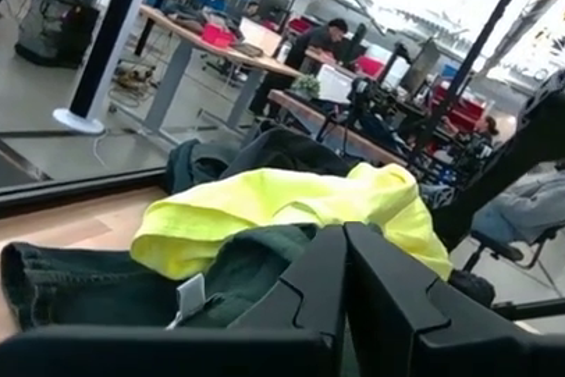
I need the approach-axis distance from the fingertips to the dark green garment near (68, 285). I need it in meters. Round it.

Still 0.21 meters.

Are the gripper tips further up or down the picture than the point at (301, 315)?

In the picture, the gripper tips appear further up.

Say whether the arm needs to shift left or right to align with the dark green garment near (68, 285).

Left, no doubt.

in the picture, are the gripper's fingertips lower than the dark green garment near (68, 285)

No.

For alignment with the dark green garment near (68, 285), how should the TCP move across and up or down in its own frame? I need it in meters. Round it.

Move 0.19 meters left and 0.16 meters down.

